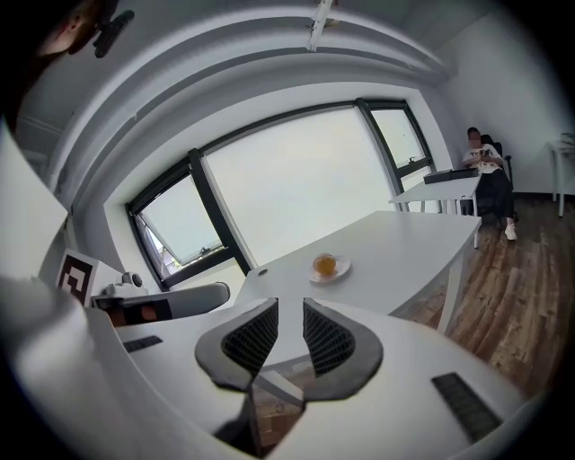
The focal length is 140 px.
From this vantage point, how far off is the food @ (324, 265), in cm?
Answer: 38.7 centimeters
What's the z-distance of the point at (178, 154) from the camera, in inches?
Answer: 31.7 inches
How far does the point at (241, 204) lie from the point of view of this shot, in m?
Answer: 1.062 meters
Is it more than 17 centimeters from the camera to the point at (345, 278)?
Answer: yep
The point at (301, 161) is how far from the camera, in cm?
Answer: 107.0 centimeters
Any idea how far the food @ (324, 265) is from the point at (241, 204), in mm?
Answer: 892 millimeters
